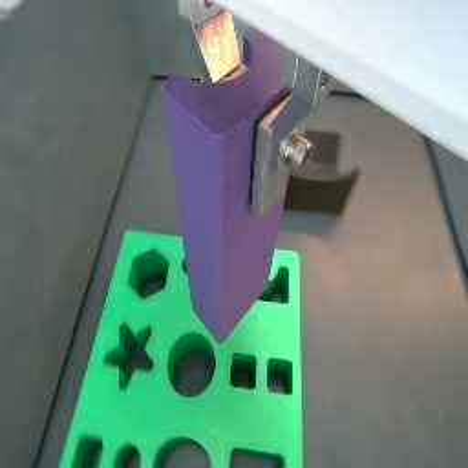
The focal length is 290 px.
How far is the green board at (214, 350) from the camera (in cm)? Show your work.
True span: about 22.6 cm
Opposite edges: (94, 350), (298, 350)
Apparent span = 298 - 94 = 204 px
Depth = focal length * true span / apparent span = 290 * 22.6 / 204 = 32.1 cm
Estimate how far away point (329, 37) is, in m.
0.067
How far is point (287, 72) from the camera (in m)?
0.103
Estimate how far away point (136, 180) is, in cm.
48.2
